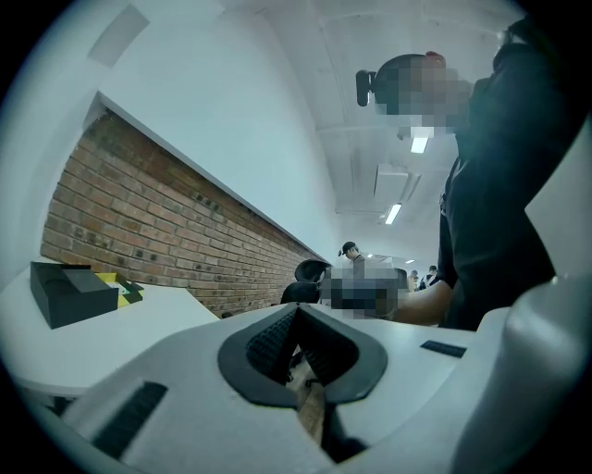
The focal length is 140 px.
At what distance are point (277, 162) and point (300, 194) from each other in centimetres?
58.2

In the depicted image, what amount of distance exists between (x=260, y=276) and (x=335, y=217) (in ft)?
9.73

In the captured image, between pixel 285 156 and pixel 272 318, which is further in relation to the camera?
pixel 285 156

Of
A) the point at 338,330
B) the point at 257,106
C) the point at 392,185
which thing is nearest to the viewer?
the point at 338,330

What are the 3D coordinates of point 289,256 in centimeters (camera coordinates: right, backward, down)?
(-6.8, -193.3, 31.0)

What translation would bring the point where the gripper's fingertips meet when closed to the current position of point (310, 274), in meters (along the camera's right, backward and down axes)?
(0.090, -0.755, 0.199)

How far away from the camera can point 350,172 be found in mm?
2694

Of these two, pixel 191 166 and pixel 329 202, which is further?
pixel 329 202

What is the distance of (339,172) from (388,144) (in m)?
1.15

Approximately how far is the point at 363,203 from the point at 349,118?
2389 millimetres

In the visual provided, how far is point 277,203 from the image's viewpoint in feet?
4.17

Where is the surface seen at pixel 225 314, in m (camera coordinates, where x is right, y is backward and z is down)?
(-0.483, -0.838, 0.554)

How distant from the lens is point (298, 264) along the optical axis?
2215 mm

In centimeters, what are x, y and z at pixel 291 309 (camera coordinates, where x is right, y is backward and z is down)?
(-0.2, -9.6, 5.6)

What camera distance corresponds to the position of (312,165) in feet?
6.38

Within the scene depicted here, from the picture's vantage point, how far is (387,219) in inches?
143.68

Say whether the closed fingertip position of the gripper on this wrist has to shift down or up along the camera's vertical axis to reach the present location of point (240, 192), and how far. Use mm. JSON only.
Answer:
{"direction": "up", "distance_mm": 337}

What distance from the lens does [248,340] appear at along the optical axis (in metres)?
0.06

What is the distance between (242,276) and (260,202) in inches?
25.86

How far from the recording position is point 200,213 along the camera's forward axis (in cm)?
77.7

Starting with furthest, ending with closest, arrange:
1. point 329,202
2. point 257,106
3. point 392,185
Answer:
point 329,202 → point 392,185 → point 257,106

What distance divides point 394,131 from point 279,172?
1.97 m

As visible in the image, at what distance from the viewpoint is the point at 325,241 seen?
9.933 ft

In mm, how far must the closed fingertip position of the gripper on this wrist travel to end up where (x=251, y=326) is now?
50

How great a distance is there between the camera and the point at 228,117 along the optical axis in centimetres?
66.3

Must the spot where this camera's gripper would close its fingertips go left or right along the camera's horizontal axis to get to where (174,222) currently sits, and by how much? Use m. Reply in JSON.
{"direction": "left", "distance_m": 0.678}

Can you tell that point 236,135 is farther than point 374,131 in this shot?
No
